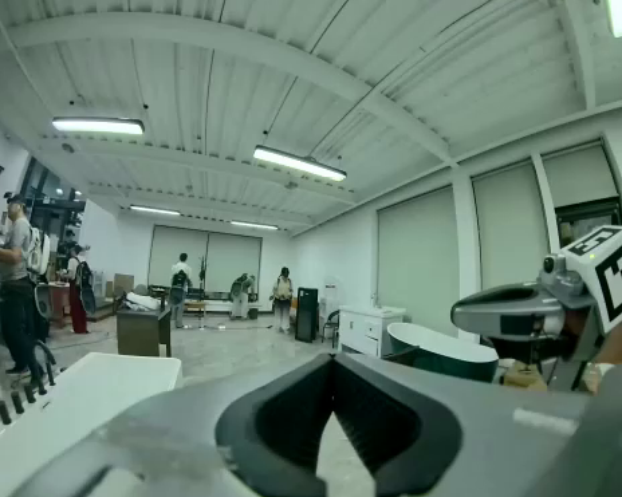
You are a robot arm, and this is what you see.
**Question:** In terms of distance from the camera, by what margin does pixel (299, 318) exceed pixel (451, 141)? Answer in feet. Digits only.
**Answer:** 5.9

**Question:** In terms of distance from the camera, by what margin does pixel (284, 225) exceed pixel (510, 275)? Answer in feet. Digits only.
**Answer:** 12.4

**Question:** In terms of distance from the camera, by what margin does pixel (464, 173) exceed pixel (402, 82)? Answer in feet. Digits only.
**Answer:** 2.1

**Question:** What's the camera's distance to pixel (204, 193)? Answer in feet. Digits only.
**Answer:** 13.0

